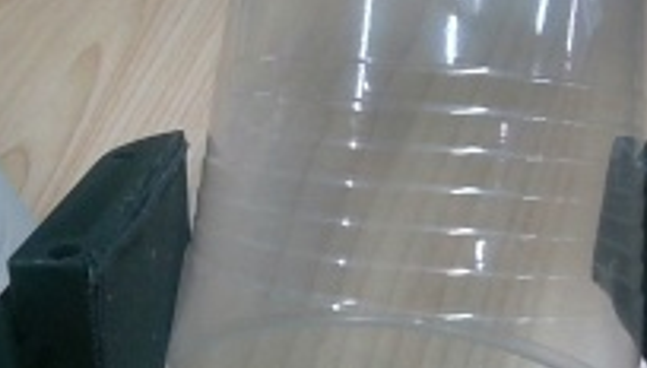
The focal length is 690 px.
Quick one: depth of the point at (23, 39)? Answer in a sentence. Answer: Relative to the camera, the point at (23, 39) sits at a depth of 0.262 metres.
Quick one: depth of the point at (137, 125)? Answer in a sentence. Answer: Relative to the camera, the point at (137, 125) sits at a depth of 0.235 metres.
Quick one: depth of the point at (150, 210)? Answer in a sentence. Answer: Relative to the camera, the point at (150, 210) sits at a depth of 0.084 metres.
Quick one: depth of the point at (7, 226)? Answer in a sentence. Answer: Relative to the camera, the point at (7, 226) sits at a depth of 0.163 metres.
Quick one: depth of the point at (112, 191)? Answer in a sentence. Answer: Relative to the camera, the point at (112, 191) sits at a depth of 0.085 metres.
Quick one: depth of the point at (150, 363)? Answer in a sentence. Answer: Relative to the camera, the point at (150, 363) sits at a depth of 0.086 metres.
